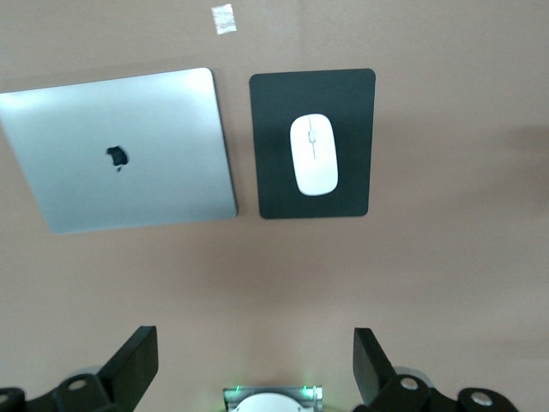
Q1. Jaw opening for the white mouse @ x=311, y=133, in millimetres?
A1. 60

